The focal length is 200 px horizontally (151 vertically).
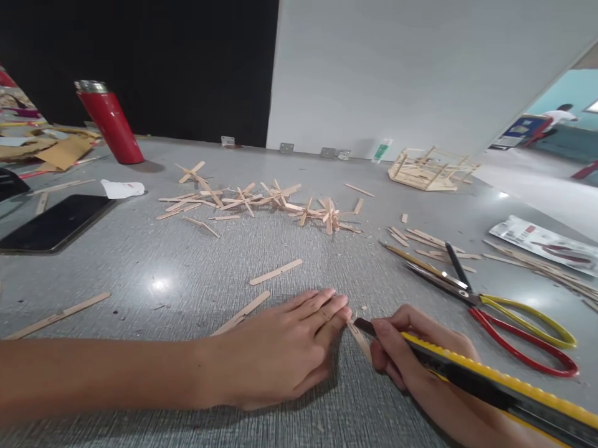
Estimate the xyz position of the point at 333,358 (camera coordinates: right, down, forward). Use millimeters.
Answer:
(35, 186, 219)

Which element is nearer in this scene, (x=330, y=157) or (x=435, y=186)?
(x=435, y=186)

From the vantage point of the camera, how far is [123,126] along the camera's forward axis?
16.38 inches

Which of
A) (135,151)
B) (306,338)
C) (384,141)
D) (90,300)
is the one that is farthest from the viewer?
(384,141)

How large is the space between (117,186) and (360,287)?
49.7 cm

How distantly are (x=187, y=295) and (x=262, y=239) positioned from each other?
0.15m

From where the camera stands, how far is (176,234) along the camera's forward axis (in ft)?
1.04

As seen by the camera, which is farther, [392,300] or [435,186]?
[435,186]

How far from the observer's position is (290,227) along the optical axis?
0.38m

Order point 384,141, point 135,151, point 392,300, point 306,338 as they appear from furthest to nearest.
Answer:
point 384,141 > point 135,151 > point 392,300 > point 306,338

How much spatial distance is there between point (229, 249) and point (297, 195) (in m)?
0.25

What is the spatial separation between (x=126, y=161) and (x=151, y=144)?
0.614 feet

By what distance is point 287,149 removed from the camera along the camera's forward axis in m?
0.74

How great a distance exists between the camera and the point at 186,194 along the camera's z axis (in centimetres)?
41.2

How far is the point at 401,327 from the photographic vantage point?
0.687 ft

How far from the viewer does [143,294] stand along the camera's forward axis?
0.754 feet

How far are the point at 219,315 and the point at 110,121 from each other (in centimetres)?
56.8

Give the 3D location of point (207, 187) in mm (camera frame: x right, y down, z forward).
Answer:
(-188, -99, 393)

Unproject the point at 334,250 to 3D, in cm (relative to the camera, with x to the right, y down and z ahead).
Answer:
(5.9, 6.0, 35.4)

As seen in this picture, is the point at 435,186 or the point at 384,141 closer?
the point at 435,186

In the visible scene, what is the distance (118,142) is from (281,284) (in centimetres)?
56.8

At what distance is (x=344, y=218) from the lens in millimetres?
442

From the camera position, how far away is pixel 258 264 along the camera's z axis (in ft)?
0.98
